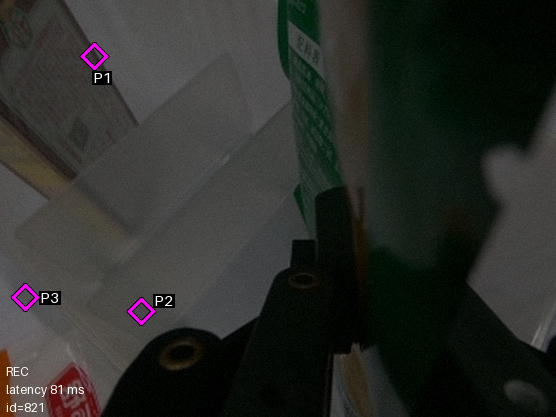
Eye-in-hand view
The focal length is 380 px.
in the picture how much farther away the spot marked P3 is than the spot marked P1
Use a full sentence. The spot marked P3 is more remote from the camera than the spot marked P1 by 4.1 cm.
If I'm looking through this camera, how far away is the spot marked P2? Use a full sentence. The picture puts the spot marked P2 at a depth of 16.4 cm.
